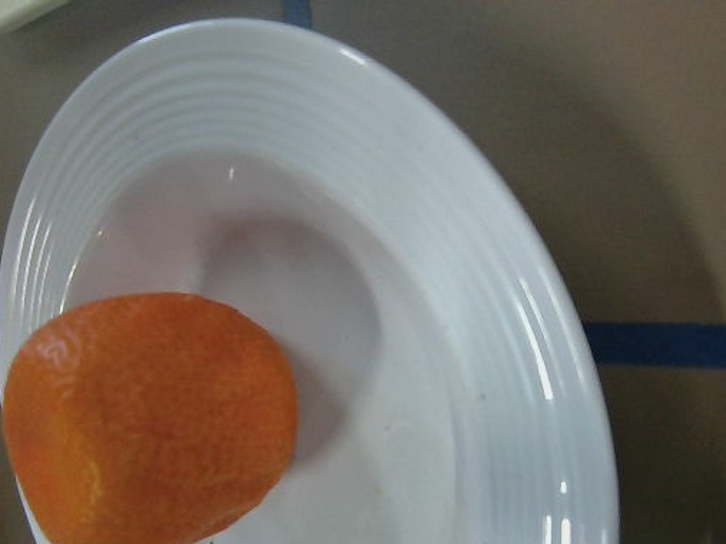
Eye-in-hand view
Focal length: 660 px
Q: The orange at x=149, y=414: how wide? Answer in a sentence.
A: I'd put it at 0.075 m.
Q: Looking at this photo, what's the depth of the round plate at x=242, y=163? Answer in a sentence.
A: The round plate at x=242, y=163 sits about 0.175 m away.
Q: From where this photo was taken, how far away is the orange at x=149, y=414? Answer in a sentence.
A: Its depth is about 0.155 m.
